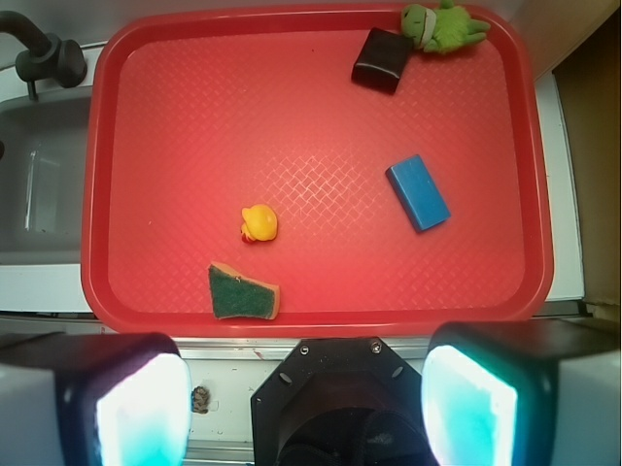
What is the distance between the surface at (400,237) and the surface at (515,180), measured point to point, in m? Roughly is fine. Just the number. 0.12
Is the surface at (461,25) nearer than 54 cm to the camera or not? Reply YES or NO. YES
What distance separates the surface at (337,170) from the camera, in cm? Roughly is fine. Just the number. 29
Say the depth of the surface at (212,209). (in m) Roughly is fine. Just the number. 0.29
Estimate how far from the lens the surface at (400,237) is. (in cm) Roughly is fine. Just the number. 28
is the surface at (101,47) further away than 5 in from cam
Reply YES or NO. YES
